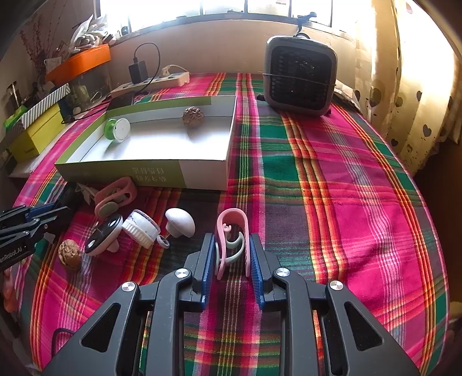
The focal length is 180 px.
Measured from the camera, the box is 0.148 m away.
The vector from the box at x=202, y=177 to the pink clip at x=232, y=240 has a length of 0.059 m.
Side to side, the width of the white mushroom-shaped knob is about 0.020 m.
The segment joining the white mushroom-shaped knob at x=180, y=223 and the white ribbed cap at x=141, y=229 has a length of 0.029 m.
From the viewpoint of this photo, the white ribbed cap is 0.112 m away.
